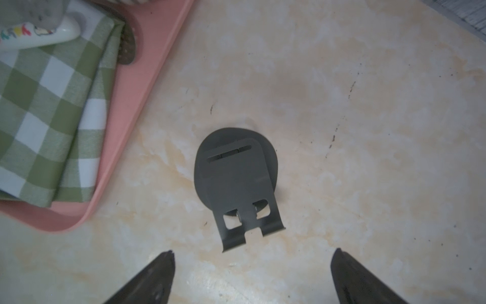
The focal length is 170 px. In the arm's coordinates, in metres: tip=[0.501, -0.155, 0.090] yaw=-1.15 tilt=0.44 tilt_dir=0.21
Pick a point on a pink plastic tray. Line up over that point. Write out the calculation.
Pink plastic tray: at (147, 86)
Where the gripper would land: (242, 219)
Offset right in the image ≈ -0.081 m
Offset up in the image ≈ 0.110 m
Image right, in the arm's axes = (cos(yaw), sin(yaw)) = (cos(-1.15), sin(-1.15)) = (0.408, -0.913)
Image up, in the arm's axes = (-sin(yaw), cos(yaw)) = (0.913, 0.408)
Move = offset right × image right + offset up × image up = -0.081 × (0.408, -0.913) + 0.110 × (0.913, 0.408) = (0.067, 0.119) m
Target = tip + move = (0.501, -0.155) + (0.067, 0.119) = (0.568, -0.036) m
Length of the move = √(0.067² + 0.119²) = 0.137 m
Lined up already (within 0.02 m)? 0.137 ≥ 0.02, so no
